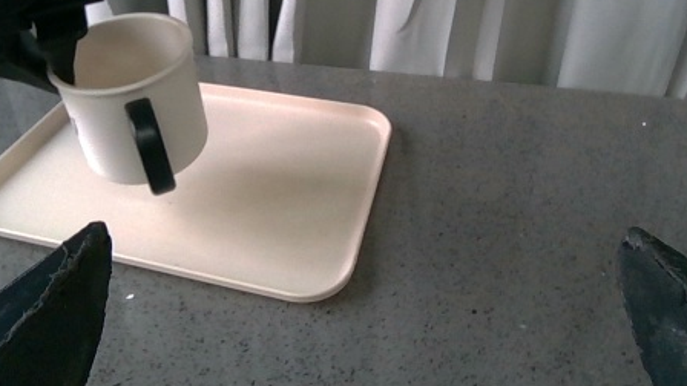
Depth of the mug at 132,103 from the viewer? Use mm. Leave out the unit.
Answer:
357
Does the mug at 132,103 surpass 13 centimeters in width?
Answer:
no
